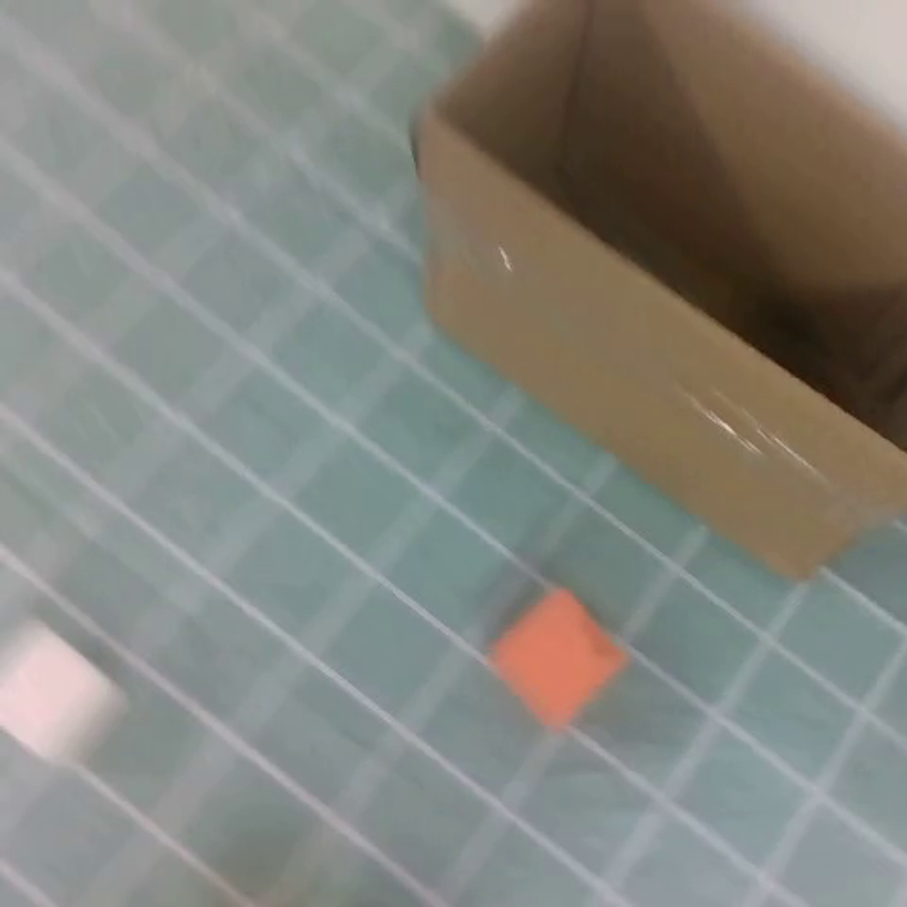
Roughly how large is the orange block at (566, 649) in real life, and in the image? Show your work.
Physical size ~ 4.3 cm
Edge pixels: (517, 696), (595, 623)
Size in the image = sqrt((595 - 517)**2 + (696 - 623)**2) = 107 px
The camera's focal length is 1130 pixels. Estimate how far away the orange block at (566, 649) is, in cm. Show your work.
Depth = focal length * physical size / size in the image = 1130 * 4.3 / 107 = 45.4 cm
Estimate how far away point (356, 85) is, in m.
0.537
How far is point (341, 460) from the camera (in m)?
0.476
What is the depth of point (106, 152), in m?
0.504
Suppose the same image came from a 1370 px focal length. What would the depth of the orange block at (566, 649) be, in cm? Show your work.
Depth = focal length * physical size / size in the image = 1370 * 4.3 / 107 = 55.1 cm
